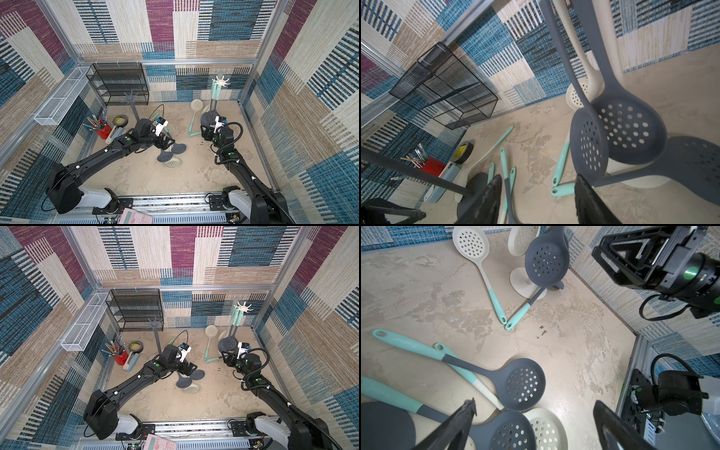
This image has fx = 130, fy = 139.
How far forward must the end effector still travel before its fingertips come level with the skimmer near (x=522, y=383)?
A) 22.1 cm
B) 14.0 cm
B) 14.0 cm
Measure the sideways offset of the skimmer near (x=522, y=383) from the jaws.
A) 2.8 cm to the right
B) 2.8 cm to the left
B) 2.8 cm to the left
